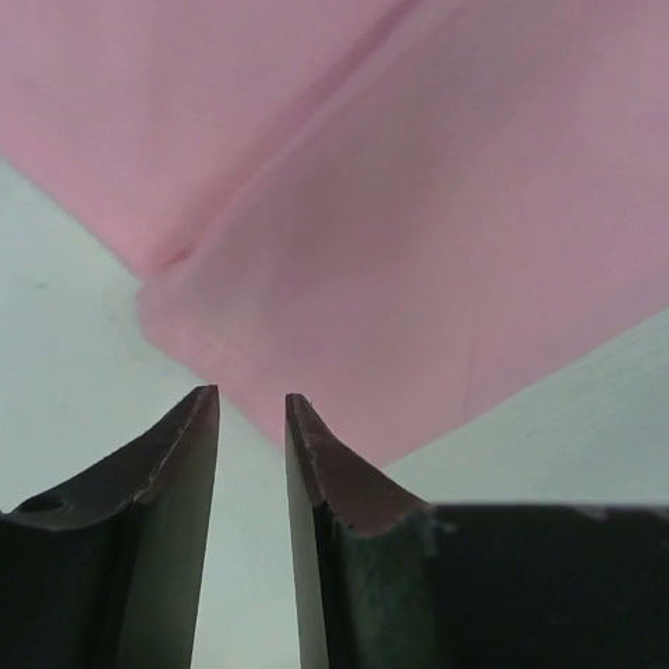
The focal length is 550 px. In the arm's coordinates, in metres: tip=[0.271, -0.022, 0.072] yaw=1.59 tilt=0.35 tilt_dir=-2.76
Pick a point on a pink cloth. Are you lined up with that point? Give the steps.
Pink cloth: pixel (383, 209)
Going straight down, the gripper lands at: (277, 302)
Offset right in the picture ≈ 0.035 m
Offset up in the picture ≈ 0.036 m
Picture right, in the arm's axes = (cos(yaw), sin(yaw)) = (cos(1.59), sin(1.59)) = (-0.019, 1.000)
Picture up, in the arm's axes = (-sin(yaw), cos(yaw)) = (-1.000, -0.019)
Move = offset right × picture right + offset up × picture up = 0.035 × (-0.019, 1.000) + 0.036 × (-1.000, -0.019) = (-0.037, 0.034) m
Goal = tip + move = (0.271, -0.022) + (-0.037, 0.034) = (0.234, 0.012) m
Distance to move = √((-0.037)² + 0.034²) = 0.050 m
Lined up (within 0.02 m)? 0.050 ≥ 0.02, so no
